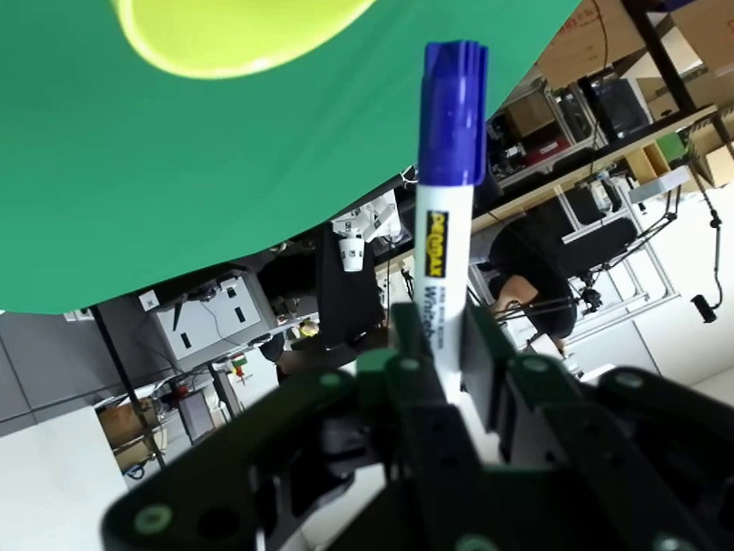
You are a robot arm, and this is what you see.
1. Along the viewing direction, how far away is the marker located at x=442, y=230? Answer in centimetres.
15.4 centimetres.
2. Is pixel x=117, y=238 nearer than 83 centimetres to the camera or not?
Yes.
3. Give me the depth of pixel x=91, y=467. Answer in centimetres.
227.7 centimetres.
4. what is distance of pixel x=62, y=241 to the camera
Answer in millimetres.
508 millimetres.
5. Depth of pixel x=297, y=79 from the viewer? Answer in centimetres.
41.7 centimetres.
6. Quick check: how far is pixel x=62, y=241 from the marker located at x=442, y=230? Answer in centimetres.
46.6 centimetres.
